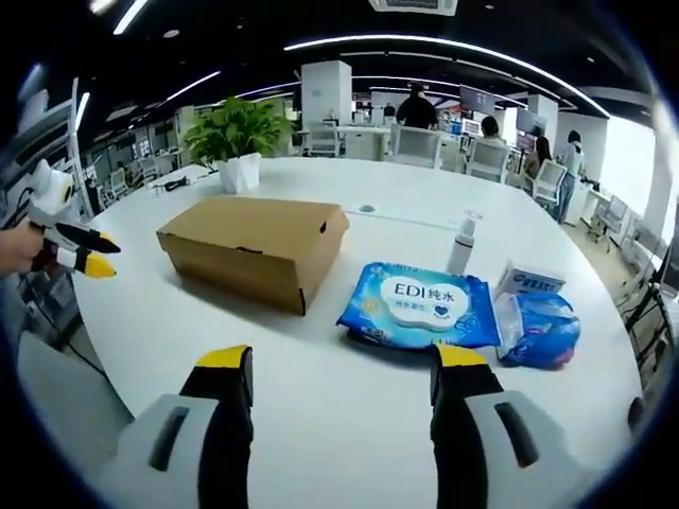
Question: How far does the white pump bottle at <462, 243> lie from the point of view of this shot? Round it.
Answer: Roughly 27 cm

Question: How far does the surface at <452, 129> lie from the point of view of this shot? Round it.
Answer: Roughly 421 cm

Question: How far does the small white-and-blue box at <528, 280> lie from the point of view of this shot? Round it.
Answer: Roughly 24 cm

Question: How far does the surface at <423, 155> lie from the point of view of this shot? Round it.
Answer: Roughly 191 cm

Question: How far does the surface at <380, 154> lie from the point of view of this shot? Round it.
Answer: Roughly 331 cm

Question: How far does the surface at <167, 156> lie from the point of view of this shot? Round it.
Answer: Roughly 392 cm

